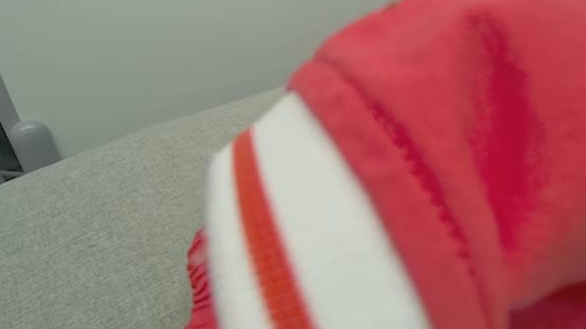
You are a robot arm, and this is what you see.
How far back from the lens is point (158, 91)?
647 mm
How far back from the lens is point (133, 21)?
588 mm
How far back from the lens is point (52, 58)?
564 mm
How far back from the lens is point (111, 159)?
336 mm
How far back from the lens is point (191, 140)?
343 mm
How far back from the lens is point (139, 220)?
269 mm
